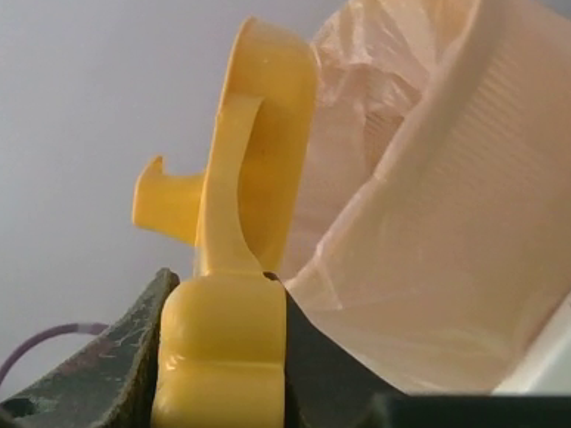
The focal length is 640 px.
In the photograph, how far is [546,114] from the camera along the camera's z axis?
0.363 meters

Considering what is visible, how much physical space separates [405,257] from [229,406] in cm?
29.4

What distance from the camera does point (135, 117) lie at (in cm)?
77.6

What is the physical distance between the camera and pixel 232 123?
0.630ft

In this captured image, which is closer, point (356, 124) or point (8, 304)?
point (356, 124)

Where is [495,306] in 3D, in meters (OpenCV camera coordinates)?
(0.123, 0.054, 0.389)

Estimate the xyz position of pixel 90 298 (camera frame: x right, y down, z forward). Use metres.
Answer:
(-0.269, 0.117, 0.866)

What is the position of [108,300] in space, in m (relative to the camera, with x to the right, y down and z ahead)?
(-0.246, 0.119, 0.871)

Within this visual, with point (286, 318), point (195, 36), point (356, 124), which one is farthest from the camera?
point (195, 36)

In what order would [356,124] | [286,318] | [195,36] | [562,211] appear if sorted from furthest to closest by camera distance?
1. [195,36]
2. [356,124]
3. [562,211]
4. [286,318]

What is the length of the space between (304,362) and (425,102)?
269 millimetres

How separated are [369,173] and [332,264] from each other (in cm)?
22.3

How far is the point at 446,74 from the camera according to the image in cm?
33.7

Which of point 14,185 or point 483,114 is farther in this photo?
point 14,185

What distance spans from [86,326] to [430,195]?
25.94 inches

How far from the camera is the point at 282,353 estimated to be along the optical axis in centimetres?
9.3

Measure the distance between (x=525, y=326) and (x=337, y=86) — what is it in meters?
0.251

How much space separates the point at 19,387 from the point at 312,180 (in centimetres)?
59.8

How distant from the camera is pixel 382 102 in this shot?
1.768ft

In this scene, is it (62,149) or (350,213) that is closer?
(350,213)

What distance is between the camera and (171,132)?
31.18 inches

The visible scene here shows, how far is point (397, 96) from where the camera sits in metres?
0.528

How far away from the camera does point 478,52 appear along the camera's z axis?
13.46 inches
